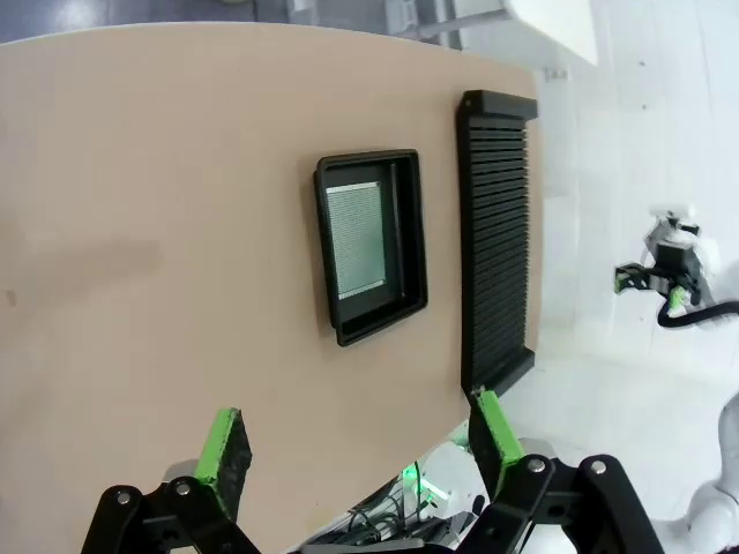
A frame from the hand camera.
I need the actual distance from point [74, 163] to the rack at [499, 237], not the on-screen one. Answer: 55.1 centimetres
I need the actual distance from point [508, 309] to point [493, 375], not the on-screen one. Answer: 11.3 centimetres
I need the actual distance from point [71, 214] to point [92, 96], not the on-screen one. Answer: 8.8 centimetres
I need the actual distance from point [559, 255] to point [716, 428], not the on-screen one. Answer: 105.4 centimetres
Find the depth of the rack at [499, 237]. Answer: 60.9 centimetres
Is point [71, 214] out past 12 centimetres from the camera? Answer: yes
